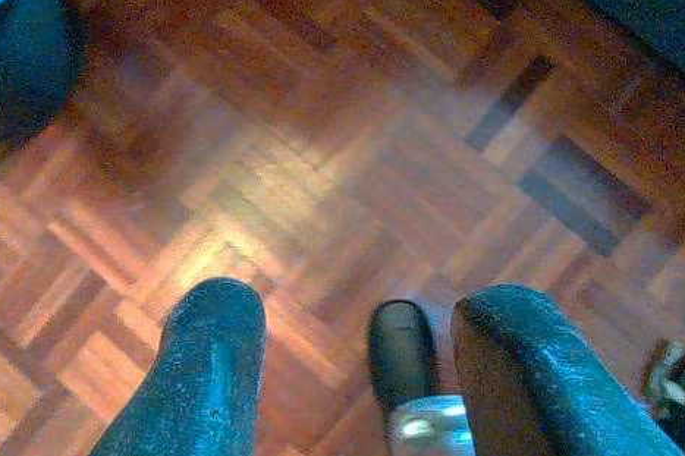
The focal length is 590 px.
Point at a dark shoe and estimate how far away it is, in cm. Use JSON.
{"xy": [402, 352], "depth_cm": 62.4}
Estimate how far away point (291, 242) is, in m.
0.67
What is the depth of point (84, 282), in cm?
68.2
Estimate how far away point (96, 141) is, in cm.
68.3
